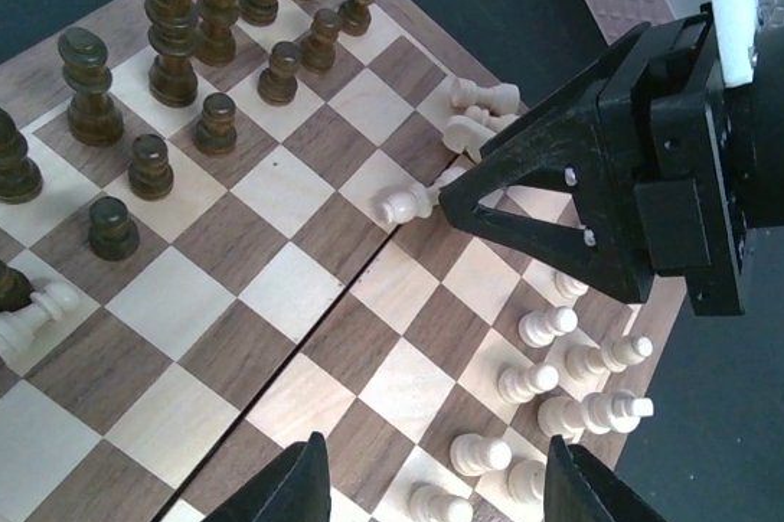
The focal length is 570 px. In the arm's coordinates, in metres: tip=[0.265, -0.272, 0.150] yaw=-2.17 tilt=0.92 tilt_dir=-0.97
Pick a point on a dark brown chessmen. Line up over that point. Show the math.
Dark brown chessmen: pixel (169, 7)
Spot straight below the gripper: (295, 487)
Offset right in the picture ≈ -0.066 m
Offset up in the picture ≈ 0.139 m
Picture right, in the arm's axes = (cos(yaw), sin(yaw)) = (cos(-2.17), sin(-2.17)) = (-0.564, -0.826)
Picture up, in the arm's axes = (-sin(yaw), cos(yaw)) = (0.826, -0.564)
Move = offset right * picture right + offset up * picture up = -0.066 * (-0.564, -0.826) + 0.139 * (0.826, -0.564) = (0.152, -0.024) m
Target = tip + move = (0.265, -0.272) + (0.152, -0.024) = (0.417, -0.296) m
Distance to move = sqrt(0.152^2 + (-0.024)^2) = 0.154 m
Lined up already (within 0.02 m)? 0.154 >= 0.02, so no
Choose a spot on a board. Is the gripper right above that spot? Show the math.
Board: pixel (271, 316)
Spot straight below the gripper: (295, 487)
Offset right in the picture ≈ -0.015 m
Offset up in the picture ≈ 0.060 m
Picture right, in the arm's axes = (cos(yaw), sin(yaw)) = (cos(-2.17), sin(-2.17)) = (-0.564, -0.826)
Picture up, in the arm's axes = (-sin(yaw), cos(yaw)) = (0.826, -0.564)
Move = offset right * picture right + offset up * picture up = -0.015 * (-0.564, -0.826) + 0.060 * (0.826, -0.564) = (0.058, -0.021) m
Target = tip + move = (0.265, -0.272) + (0.058, -0.021) = (0.323, -0.293) m
Distance to move = sqrt(0.058^2 + (-0.021)^2) = 0.062 m
Lined up (within 0.02 m)? 0.062 >= 0.02, so no
